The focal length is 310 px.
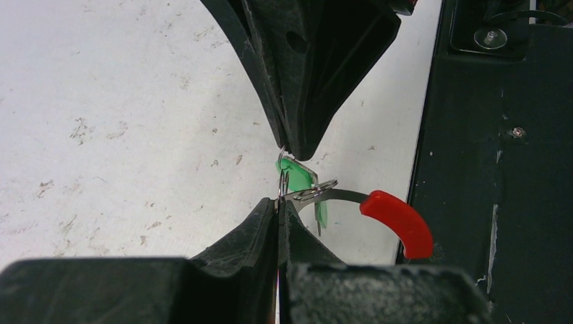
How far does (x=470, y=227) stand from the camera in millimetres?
244

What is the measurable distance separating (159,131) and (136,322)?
328 millimetres

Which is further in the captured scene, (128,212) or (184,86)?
(184,86)

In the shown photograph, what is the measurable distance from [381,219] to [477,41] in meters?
0.255

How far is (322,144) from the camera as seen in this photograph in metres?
0.296

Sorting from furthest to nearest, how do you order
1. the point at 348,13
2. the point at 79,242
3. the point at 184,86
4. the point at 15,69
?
the point at 15,69, the point at 184,86, the point at 79,242, the point at 348,13

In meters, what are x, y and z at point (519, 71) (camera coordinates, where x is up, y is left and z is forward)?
(0.087, -0.224, 0.298)

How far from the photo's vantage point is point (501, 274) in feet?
0.744

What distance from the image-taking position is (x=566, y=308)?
0.212 metres

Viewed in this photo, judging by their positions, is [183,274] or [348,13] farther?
[348,13]

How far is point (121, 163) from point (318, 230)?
21.3 cm

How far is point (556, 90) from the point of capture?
0.284 metres

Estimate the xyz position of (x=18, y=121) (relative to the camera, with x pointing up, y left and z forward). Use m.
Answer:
(0.048, 0.316, 0.367)

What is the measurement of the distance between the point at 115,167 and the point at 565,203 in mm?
403

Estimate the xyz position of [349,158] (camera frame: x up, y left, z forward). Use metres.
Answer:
(0.003, -0.057, 0.286)

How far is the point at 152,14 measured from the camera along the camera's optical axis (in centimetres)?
41.6

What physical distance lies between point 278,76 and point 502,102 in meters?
0.259

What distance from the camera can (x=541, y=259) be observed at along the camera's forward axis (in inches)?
8.94

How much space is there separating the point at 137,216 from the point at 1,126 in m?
0.230

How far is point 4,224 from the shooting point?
1.013 ft

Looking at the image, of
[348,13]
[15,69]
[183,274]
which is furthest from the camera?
[15,69]

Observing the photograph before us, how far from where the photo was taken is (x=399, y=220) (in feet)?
0.539

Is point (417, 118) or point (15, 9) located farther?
point (15, 9)
